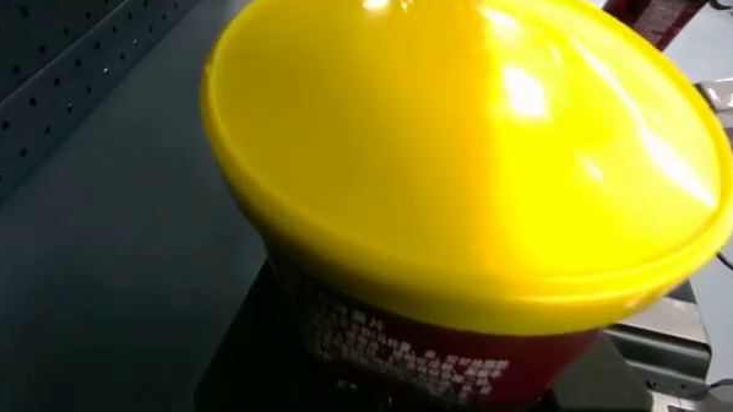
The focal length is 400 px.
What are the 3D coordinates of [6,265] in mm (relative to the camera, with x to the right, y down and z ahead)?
(-219, 36, 244)

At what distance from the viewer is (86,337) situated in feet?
0.733

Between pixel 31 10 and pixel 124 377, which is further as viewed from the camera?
pixel 31 10

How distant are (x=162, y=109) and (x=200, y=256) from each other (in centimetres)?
16.1

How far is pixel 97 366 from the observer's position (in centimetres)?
21.4

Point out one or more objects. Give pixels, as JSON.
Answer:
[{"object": "yellow lid", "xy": [467, 150]}]

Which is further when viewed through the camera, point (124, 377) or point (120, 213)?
point (120, 213)

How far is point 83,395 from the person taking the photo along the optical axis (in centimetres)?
20.5

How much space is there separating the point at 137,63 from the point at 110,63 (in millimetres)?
49

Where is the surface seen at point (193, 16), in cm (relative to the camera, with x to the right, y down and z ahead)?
(-19.4, -21.2, 45.6)

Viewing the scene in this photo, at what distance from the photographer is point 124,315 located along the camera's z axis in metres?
0.234

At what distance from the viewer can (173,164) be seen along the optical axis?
0.314 m

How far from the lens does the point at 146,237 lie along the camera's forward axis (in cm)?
27.0

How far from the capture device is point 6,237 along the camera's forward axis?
0.255 meters

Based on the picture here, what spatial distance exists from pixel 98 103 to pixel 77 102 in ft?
0.084

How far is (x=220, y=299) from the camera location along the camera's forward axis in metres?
0.248

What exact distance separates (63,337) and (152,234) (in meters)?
0.077

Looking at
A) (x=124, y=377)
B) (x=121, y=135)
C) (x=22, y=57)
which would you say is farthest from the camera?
(x=121, y=135)
